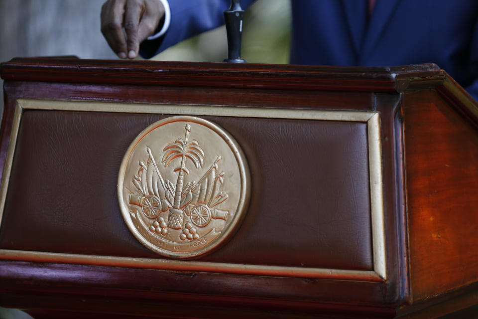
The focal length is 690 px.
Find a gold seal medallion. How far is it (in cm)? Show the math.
Location: (183, 187)
Opposite edges: (176, 257), (191, 117)
Span in pixels = sqrt((191 - 176)^2 + (257 - 117)^2) = 141 px
True span ≈ 26.0 cm
Depth = focal length * true span / span in pixels = 690 * 26.0 / 141 = 127.2 cm
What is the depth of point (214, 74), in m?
1.266
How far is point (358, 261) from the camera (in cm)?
121.6
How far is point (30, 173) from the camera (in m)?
1.320
